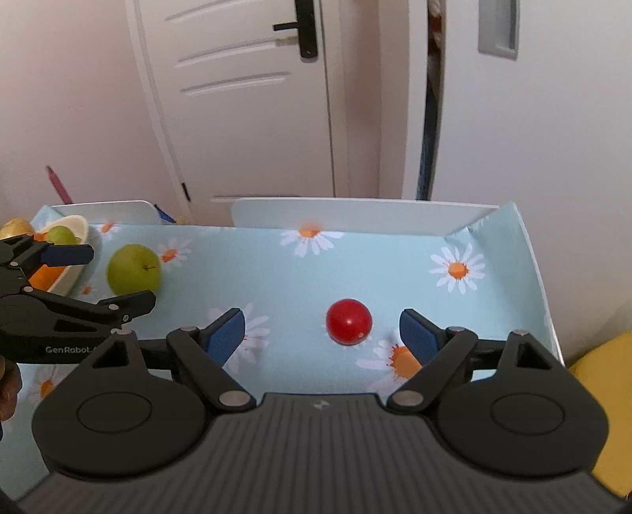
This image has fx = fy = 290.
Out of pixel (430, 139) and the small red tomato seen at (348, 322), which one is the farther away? Pixel (430, 139) is further away.
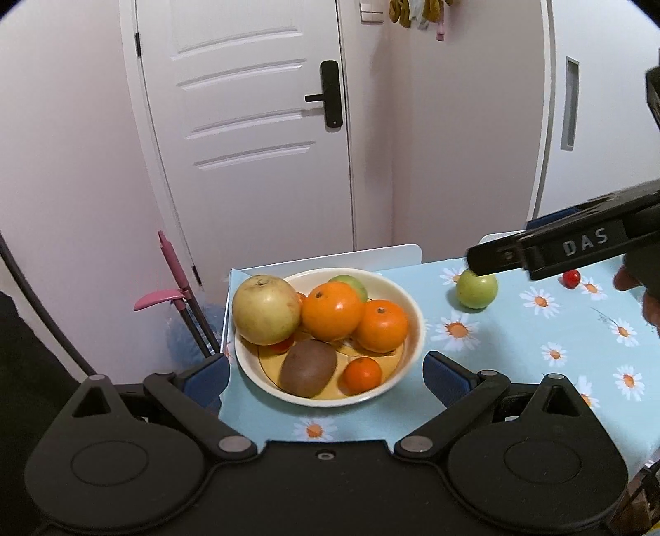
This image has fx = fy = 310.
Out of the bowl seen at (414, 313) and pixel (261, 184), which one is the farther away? Pixel (261, 184) is further away.
